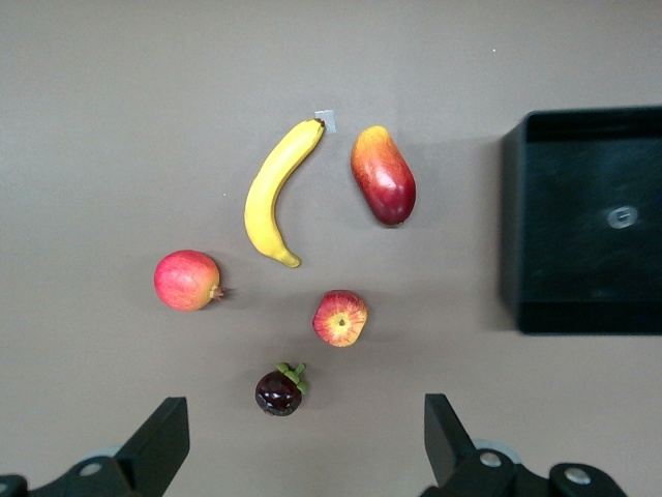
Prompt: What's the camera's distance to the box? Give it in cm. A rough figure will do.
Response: about 52 cm

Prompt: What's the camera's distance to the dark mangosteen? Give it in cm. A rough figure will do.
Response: about 51 cm

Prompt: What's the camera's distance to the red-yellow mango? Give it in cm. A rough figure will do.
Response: about 47 cm

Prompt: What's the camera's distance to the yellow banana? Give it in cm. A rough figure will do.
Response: about 49 cm

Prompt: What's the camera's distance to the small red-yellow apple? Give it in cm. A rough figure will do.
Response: about 49 cm

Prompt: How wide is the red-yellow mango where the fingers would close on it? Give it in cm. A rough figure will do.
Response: about 6 cm

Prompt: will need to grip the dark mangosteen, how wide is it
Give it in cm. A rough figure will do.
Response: about 7 cm

